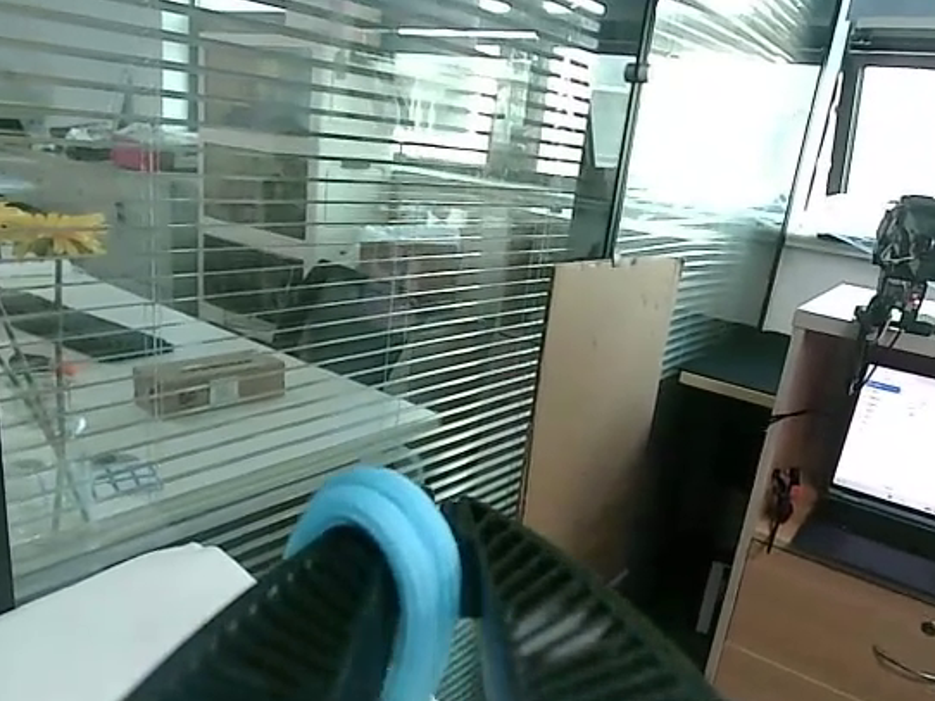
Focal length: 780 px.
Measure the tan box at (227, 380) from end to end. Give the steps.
Physical size: about 17.0 cm
Opposite edges: (134, 393), (283, 373)
Apparent size = sqrt((283 - 134)^2 + (393 - 373)^2) = 150 px
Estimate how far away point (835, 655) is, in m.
1.306
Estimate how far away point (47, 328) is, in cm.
67.8
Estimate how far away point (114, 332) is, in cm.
72.7
